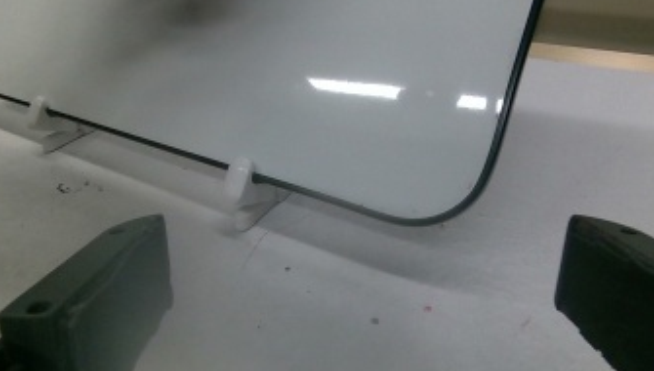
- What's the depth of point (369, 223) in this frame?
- 20.8cm
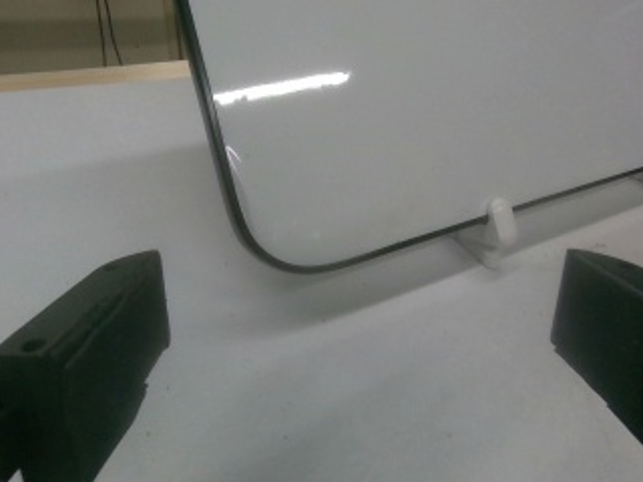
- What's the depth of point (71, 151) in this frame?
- 25.9cm
